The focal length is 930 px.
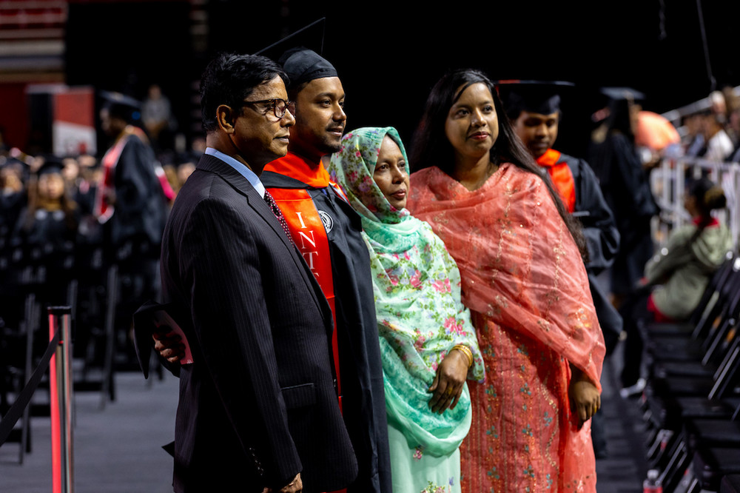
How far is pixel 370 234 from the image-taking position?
7.38 ft

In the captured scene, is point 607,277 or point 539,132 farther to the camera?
point 607,277

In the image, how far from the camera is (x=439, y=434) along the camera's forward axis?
87.0 inches

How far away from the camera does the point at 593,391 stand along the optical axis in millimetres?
2422

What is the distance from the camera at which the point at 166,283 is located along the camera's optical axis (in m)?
1.75

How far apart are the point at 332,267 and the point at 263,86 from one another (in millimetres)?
451

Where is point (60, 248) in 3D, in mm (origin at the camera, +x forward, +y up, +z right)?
(6469, -13, -2157)

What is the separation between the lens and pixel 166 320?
1.72 meters

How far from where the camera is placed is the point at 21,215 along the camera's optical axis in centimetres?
698

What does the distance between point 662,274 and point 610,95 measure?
6.71 feet

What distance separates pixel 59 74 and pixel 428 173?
17.0m

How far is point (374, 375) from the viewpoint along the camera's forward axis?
2.05 m

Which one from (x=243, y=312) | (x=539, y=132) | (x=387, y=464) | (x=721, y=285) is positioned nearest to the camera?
(x=243, y=312)

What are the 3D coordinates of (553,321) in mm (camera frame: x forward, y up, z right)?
(2396, -194, 473)

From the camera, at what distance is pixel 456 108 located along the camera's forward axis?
248cm

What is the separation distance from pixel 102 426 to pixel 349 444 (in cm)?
368

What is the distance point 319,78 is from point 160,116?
11.8 m

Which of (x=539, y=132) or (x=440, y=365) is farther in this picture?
(x=539, y=132)

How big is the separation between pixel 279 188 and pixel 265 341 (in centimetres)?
49

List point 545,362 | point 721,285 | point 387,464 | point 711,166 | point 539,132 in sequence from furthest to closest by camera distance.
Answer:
point 711,166 → point 721,285 → point 539,132 → point 545,362 → point 387,464

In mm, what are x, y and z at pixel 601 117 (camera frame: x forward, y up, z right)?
(12180, 1694, 3033)

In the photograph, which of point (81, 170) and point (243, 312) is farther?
point (81, 170)

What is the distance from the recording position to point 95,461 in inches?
174
